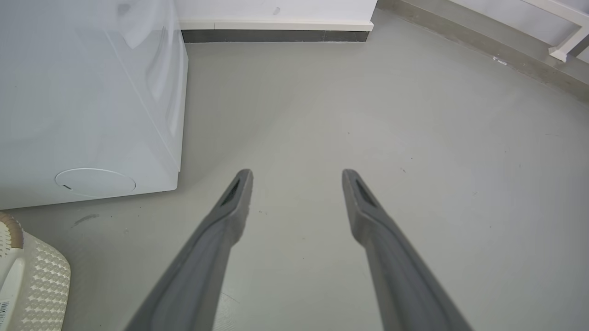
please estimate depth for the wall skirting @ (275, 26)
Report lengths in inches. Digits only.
31.4
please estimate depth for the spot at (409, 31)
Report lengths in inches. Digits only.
40.5
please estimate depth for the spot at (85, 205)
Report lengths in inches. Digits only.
17.7
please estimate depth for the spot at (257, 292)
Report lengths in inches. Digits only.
15.9
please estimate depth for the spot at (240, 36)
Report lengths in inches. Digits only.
32.3
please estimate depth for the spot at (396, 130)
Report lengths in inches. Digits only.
26.1
